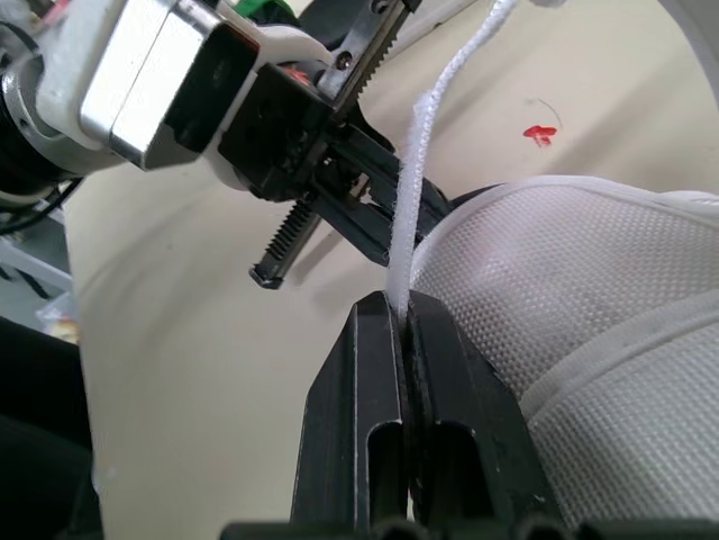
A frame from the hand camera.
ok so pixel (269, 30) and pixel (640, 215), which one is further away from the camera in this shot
Pixel (269, 30)
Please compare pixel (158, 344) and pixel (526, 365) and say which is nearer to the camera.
Pixel (526, 365)
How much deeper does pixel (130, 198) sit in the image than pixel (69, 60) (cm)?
Approximately 24.9 cm
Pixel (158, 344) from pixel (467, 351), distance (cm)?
Approximately 20.3 cm
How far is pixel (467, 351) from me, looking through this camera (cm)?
Approximately 8.3 cm
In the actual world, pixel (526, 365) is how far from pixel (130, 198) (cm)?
Approximately 34.0 cm
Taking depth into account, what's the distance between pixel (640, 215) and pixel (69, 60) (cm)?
Approximately 12.6 cm
